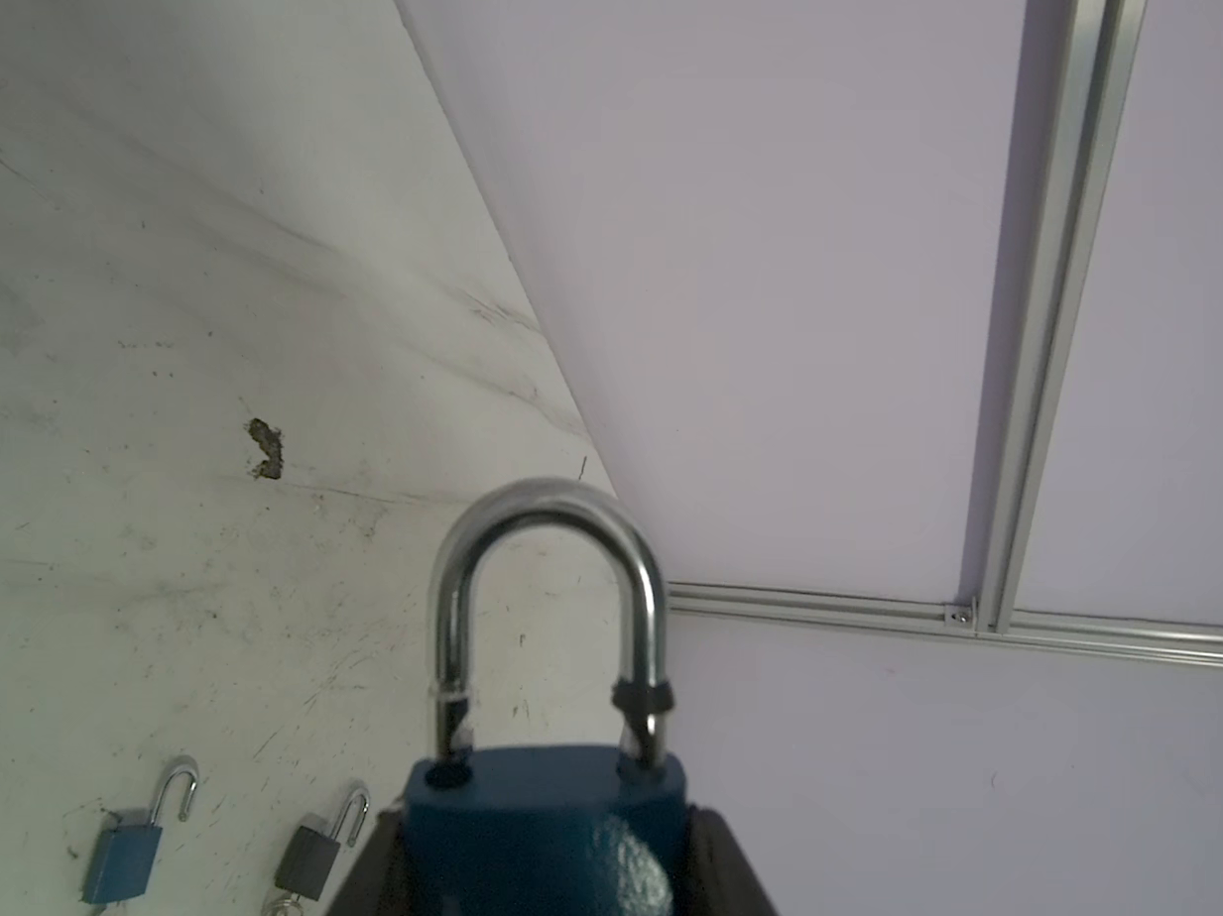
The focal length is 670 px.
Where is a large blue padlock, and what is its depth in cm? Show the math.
Position in the image: (547, 836)
Endpoints: (412, 771), (682, 771)
Span in pixels = 682 − 412 = 270 px
True span ≈ 3.6 cm
Distance = focal length × true span / span in pixels = 670 × 3.6 / 270 = 8.9 cm
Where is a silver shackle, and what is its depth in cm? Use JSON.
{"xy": [541, 501], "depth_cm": 8.7}
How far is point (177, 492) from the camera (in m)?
0.31
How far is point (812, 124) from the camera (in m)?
0.44
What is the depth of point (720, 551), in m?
0.84
